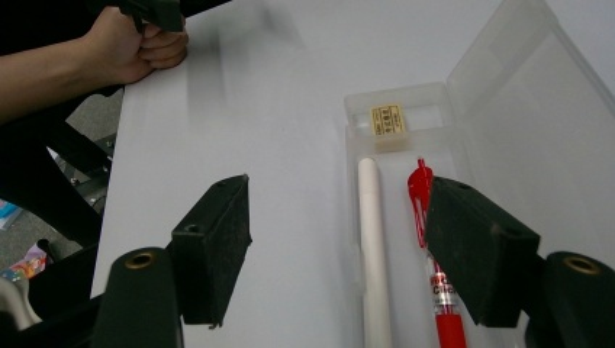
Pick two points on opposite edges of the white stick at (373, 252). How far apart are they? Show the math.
Physical span: about 1.3 cm
Edge pixels: (362, 253), (385, 252)
Apparent span = sqrt((385 - 362)^2 + (253 - 252)^2) = 23 px
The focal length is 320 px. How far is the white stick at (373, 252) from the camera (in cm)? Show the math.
Distance from the camera = focal length * physical span / apparent span = 320 * 1.3 / 23 = 18.1 cm
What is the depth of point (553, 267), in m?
0.063
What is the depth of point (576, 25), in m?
0.252
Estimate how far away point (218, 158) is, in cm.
26.1
